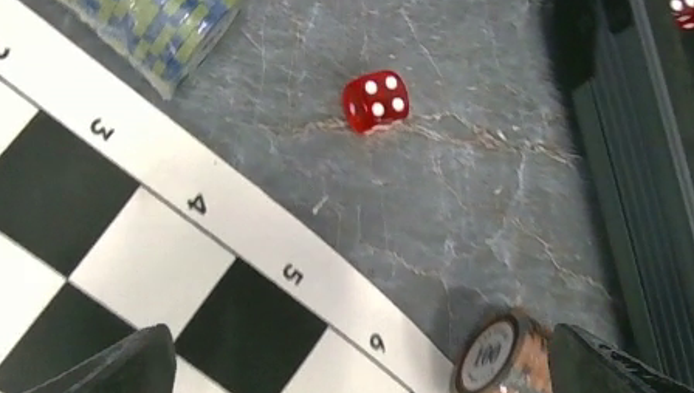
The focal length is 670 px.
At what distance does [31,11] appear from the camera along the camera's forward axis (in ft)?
0.687

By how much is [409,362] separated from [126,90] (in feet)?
0.418

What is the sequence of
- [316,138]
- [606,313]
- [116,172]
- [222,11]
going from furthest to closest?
[606,313]
[316,138]
[116,172]
[222,11]

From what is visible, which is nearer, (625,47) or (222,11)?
(222,11)

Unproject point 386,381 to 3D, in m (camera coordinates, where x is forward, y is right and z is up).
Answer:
(0.217, 0.013, -0.061)

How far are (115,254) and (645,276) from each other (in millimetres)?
182

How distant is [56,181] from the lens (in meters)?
0.206

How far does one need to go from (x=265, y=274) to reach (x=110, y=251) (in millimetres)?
48

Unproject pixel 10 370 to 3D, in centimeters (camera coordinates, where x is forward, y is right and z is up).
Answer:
(19.4, -9.9, -5.1)

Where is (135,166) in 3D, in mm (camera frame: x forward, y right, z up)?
(211, -65, 9)

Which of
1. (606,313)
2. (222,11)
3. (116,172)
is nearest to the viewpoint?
(222,11)

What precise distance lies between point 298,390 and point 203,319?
0.124 feet

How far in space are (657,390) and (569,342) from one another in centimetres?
3.0

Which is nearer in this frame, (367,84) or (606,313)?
(367,84)

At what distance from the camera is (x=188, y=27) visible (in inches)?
7.39

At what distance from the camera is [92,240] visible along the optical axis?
20.7cm

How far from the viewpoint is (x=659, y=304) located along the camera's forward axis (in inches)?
9.14

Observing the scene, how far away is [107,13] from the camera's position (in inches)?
7.50

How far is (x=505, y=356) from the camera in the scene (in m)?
0.210

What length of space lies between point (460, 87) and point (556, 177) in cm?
5.3

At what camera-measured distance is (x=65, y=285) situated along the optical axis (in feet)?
0.664

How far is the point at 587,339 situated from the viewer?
5.12 inches

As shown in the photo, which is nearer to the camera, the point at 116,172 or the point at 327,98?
the point at 116,172
